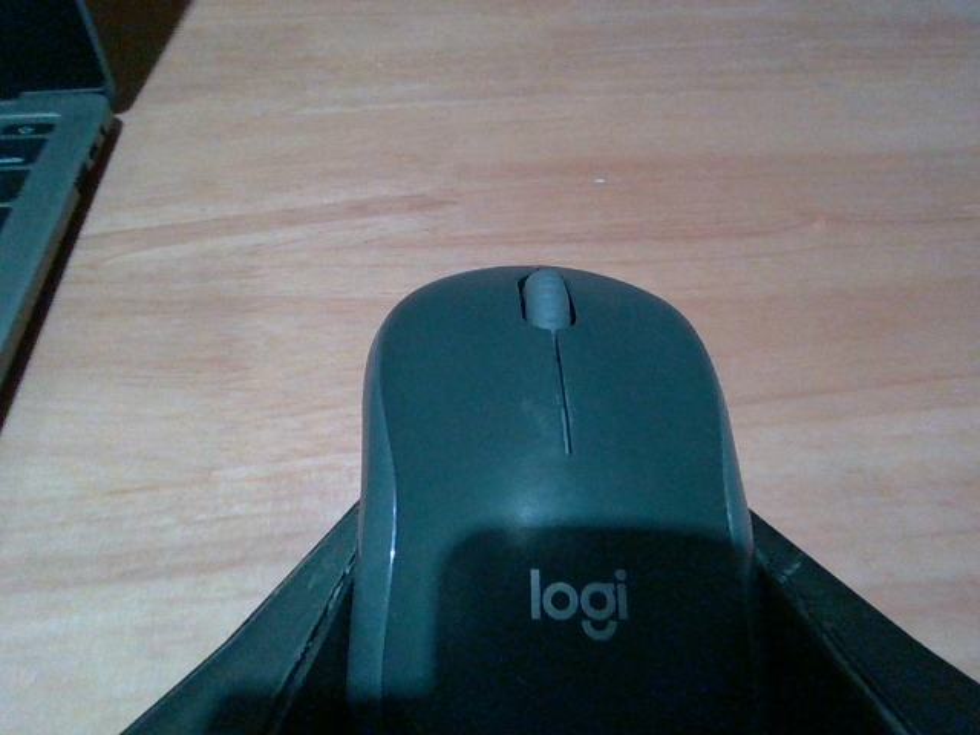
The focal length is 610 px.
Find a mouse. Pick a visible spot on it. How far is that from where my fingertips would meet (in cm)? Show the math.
Where the fingertips would meet: at (538, 512), depth ≈ 10.0 cm
Mouse: at (553, 573), depth ≈ 7.2 cm
Ahead = object depth - fingertip depth = 7.2 - 10.0 = -2.8 cm
Right of the fingertips ≈ 0.0 cm
Down from the fingertips ≈ 0.1 cm
Straight-line distance = sqrt(ahead^2 + right^2 + down^2) = sqrt((-2.8)^2 + 0.0^2 + 0.1^2) = 2.8 cm
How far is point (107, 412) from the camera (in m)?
0.147
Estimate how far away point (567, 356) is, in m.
0.089
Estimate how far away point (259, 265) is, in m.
0.180
